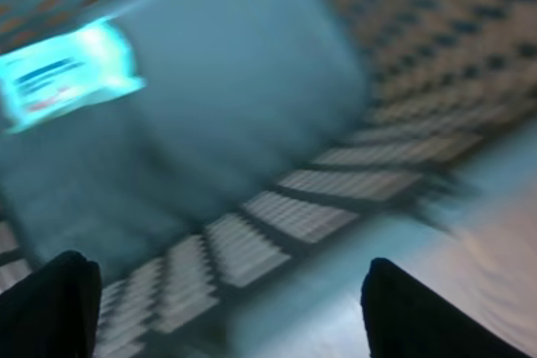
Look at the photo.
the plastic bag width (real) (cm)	6.8
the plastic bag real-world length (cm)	12.4
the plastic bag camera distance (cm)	38.6
